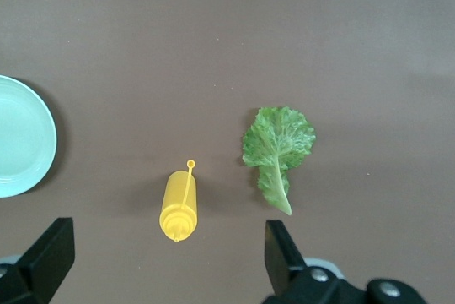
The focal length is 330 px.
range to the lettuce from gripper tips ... 15.5 inches
